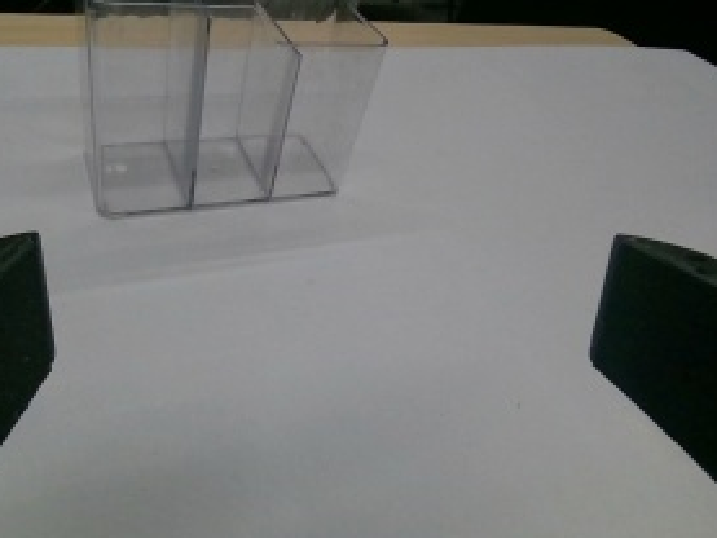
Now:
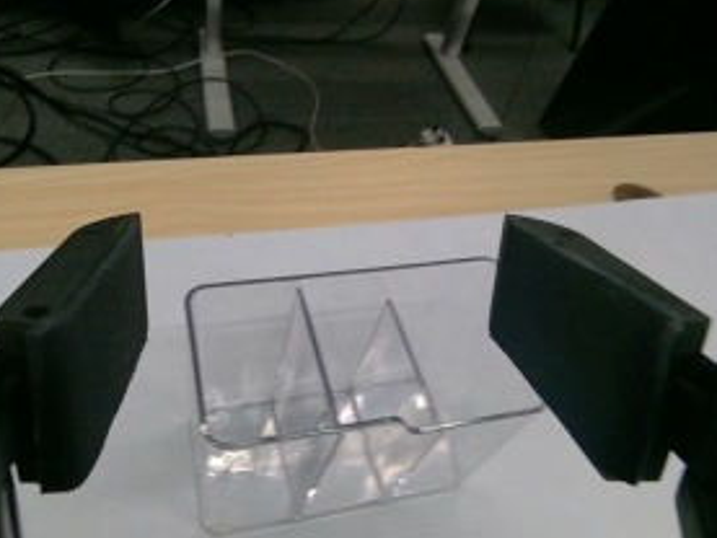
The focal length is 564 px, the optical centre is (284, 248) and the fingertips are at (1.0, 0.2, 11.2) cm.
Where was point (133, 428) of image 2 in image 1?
[30, 155]
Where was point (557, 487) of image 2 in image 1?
[421, 197]
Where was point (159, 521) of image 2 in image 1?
[58, 210]
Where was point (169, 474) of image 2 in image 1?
[67, 183]
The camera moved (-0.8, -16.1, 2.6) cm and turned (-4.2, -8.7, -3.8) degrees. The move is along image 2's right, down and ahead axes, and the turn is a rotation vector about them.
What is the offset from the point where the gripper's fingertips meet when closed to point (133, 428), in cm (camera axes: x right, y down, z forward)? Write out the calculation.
Match in image 1: (30, 155)
Lens distortion: small
With the camera's turn undone = (30, 155) rotated by (4.2, 8.7, 3.8) degrees = (132, 105)
Disparity in y = 105 − 428 = -323 px
Pixels from centre = 105 − 248 = -143 px
Depth = (focal length × move down − pixels from centre × move ahead) ÷ disparity = (564 × (-16.1) − (-143) × 2.6) ÷ (-323) = (-9080.4 − (-371.8)) ÷ (-323) = -8708.6 ÷ (-323) = 27.0 cm
Right of the camera = (x − centre x) × depth ÷ focal length = (133 − 284) × 27.0 ÷ 564 = -7.2 cm
Down from the camera = (y − centre y) × depth ÷ focal length = (428 − 248) × 27.0 ÷ 564 = 8.6 cm
From the fingertips = (right, down, depth) − fingertips = (-7.2, 8.6, 27.0) − (1.0, 0.2, 11.2) = (-8.2, 8.4, 15.8) cm
Is that point where the fingertips would close? no
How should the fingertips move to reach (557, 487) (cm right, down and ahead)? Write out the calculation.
Match in image 1: (421, 197)
Lens distortion: small
With the camera's turn undone = (421, 197) rotated by (4.2, 8.7, 3.8) degrees = (522, 164)
Disparity in y = 164 − 487 = -323 px
Pixels from centre = 164 − 248 = -84 px
Depth = (focal length × move down − pixels from centre × move ahead) ÷ disparity = (564 × (-16.1) − (-84) × 2.6) ÷ (-323) = (-9080.4 − (-218.4)) ÷ (-323) = -8862 ÷ (-323) = 27.4 cm
Right of the camera ≈ 13.4 cm
Down from the camera ≈ 11.7 cm
From the fingertips = (right, down, depth) − fingertips = (13.4, 11.7, 27.4) − (1.0, 0.2, 11.2) = (12.4, 11.5, 16.2) cm
Is that point where the fingertips would close? no
